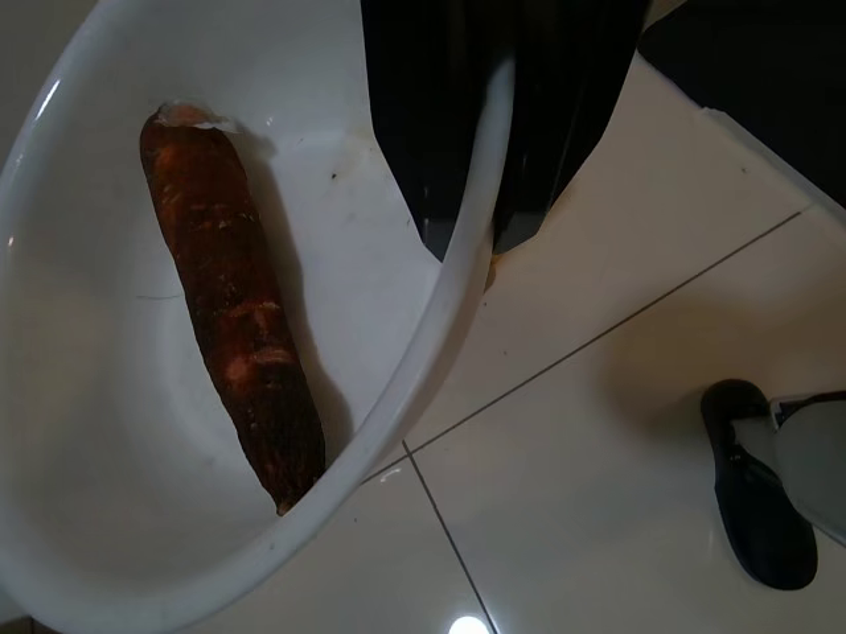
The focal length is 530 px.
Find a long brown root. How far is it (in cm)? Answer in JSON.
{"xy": [238, 303], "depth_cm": 12.6}
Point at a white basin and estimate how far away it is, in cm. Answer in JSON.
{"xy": [79, 530], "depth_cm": 12.3}
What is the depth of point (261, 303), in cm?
12.7
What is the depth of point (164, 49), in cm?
15.3
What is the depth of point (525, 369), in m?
0.661
